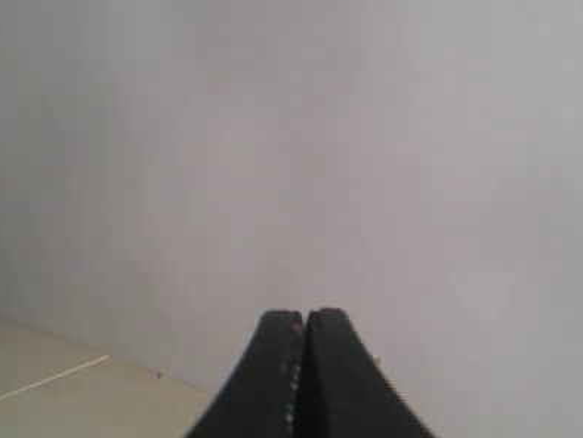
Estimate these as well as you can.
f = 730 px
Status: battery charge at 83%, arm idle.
1. Compare the depth of the surface at (234, 79) and the pale wall at (419, 55). Which is farther?
the surface at (234, 79)
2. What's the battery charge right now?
The battery charge is at 83%.
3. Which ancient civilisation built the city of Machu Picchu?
Machu Picchu was built by the Inca, in the 15th century.
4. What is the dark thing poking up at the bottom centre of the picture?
The gripper's dark fingers
5. Camera-to-surface at (523, 318) range?
~785mm
6. How far would I have to move to get from the surface at (483, 367) to the surface at (523, 318) in a straight line?
~80mm
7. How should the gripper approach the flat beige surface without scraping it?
Lower the fingers slowly and stop at the first light contact, rather than dragging them across it.
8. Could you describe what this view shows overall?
A plain, pale greyish wall takes up most of the view. Below it on the left is a flat beige surface with a few small marks or bits on it. The dark fingers of a gripper rise from the bottom edge.
9. Judge whether the surface at (381, 39) lies more than 2000mm away from the camera.
no
